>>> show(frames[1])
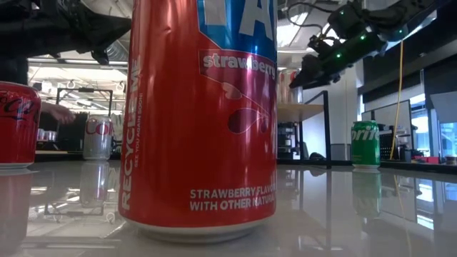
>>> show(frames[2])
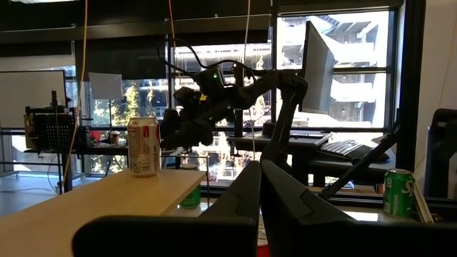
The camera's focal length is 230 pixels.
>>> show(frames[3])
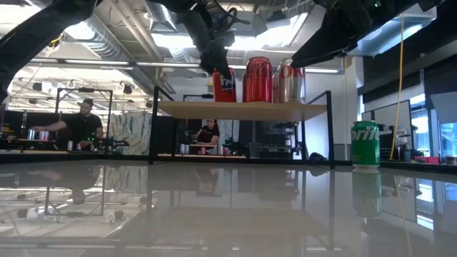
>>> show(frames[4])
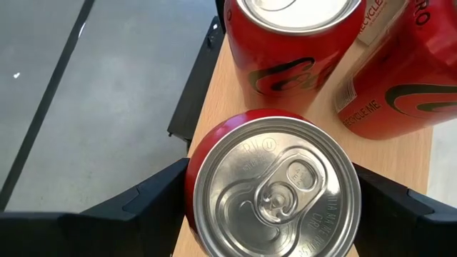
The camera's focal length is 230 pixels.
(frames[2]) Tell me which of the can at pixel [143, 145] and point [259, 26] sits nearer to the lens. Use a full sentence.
Between the can at pixel [143, 145] and point [259, 26], the one closer to the camera is the can at pixel [143, 145].
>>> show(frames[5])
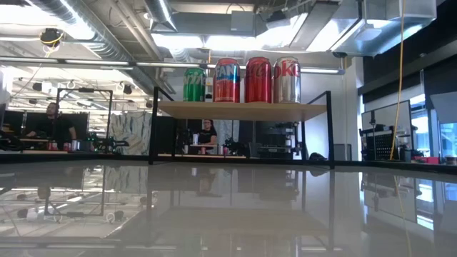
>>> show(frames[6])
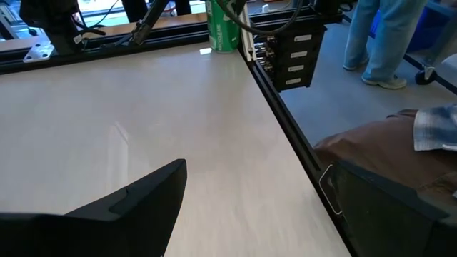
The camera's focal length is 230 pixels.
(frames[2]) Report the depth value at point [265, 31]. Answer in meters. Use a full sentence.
The picture puts point [265, 31] at a depth of 3.03 metres.
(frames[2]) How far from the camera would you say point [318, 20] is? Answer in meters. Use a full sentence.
The distance between the lens and point [318, 20] is 3.02 metres.
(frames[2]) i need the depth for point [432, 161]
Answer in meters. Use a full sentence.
From where the picture was taken, point [432, 161] is about 1.52 metres away.
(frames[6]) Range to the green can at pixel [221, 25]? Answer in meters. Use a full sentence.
The green can at pixel [221, 25] is at a depth of 0.45 metres.
